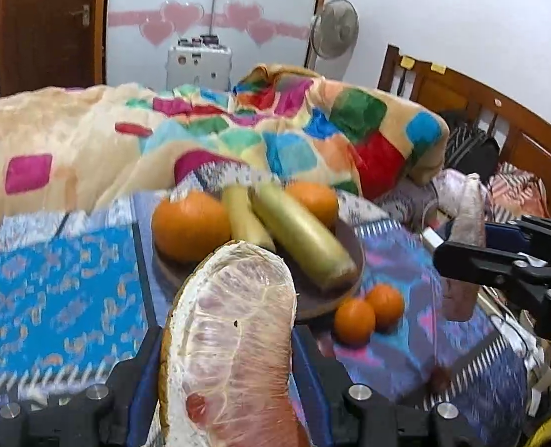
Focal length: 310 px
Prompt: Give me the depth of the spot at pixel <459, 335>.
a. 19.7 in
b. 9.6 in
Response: b

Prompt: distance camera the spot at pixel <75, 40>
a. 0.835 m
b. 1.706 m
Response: b

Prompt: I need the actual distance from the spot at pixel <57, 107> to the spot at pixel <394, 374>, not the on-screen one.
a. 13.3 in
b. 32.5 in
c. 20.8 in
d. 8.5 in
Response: b

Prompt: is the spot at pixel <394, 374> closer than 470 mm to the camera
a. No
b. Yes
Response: b

